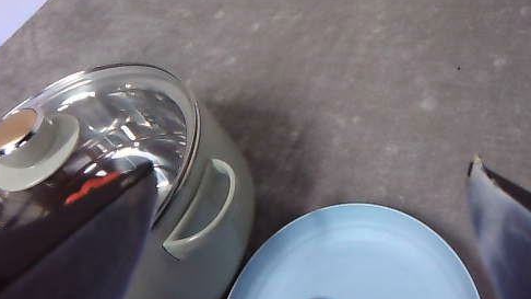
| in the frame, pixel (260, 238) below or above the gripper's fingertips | below |
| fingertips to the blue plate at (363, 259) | right 4 cm; down 21 cm; forward 21 cm |
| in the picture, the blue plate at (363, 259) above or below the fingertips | below |
